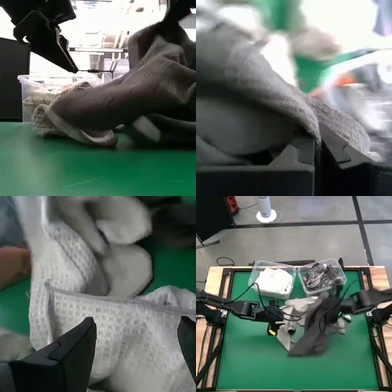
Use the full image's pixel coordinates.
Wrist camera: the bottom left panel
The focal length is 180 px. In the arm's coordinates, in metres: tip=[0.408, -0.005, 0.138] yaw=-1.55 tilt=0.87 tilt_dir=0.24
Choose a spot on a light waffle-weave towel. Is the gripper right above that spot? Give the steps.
Light waffle-weave towel: pixel (124, 326)
Where the gripper would land: (146, 343)
Offset right in the image ≈ -0.017 m
Offset up in the image ≈ 0.012 m
Image right, in the arm's axes = (cos(yaw), sin(yaw)) = (cos(-1.55), sin(-1.55)) = (0.021, -1.000)
Image up, in the arm's axes = (-sin(yaw), cos(yaw)) = (1.000, 0.021)
Move = offset right * image right + offset up * image up = -0.017 * (0.021, -1.000) + 0.012 * (1.000, 0.021) = (0.012, 0.017) m
New position = tip + move = (0.408, -0.005) + (0.012, 0.017) = (0.420, 0.012) m
Length of the move = sqrt(0.012^2 + 0.017^2) = 0.021 m
Lined up (within 0.02 m)? 0.021 >= 0.02, so no
